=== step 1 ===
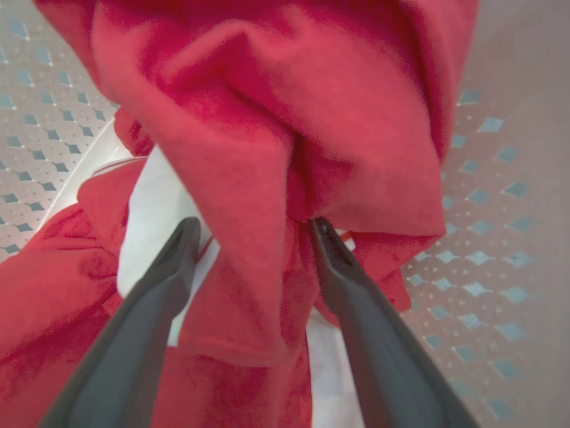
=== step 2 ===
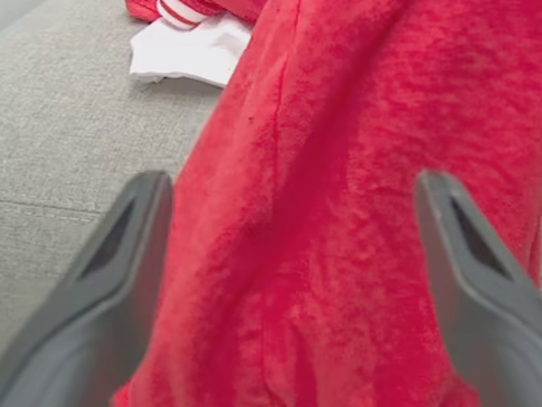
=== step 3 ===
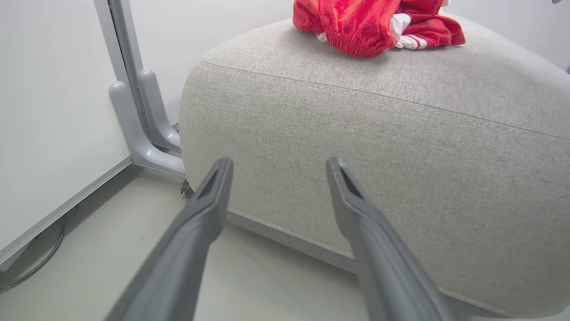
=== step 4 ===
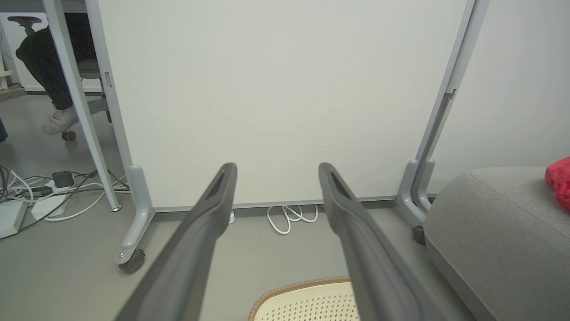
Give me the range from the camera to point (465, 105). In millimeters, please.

~733 millimeters

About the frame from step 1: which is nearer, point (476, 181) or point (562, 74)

point (562, 74)

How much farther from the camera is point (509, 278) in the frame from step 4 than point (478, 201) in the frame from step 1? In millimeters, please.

288 millimeters

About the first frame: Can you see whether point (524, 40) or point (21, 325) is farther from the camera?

point (21, 325)

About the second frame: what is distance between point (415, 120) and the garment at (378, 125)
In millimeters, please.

~10 millimeters

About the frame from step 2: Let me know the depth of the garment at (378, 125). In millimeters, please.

~178 millimeters

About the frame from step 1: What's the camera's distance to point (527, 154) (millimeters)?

~97 millimeters

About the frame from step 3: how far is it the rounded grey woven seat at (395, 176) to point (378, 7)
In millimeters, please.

~170 millimeters

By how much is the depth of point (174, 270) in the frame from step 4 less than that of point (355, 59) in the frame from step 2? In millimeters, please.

114 millimeters

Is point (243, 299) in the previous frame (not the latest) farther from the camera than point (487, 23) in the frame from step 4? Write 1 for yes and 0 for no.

0

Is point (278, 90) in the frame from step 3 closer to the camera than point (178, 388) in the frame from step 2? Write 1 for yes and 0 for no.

0

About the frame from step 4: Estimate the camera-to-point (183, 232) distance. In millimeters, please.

~72 millimeters

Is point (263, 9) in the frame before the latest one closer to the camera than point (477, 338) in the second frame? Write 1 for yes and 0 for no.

0

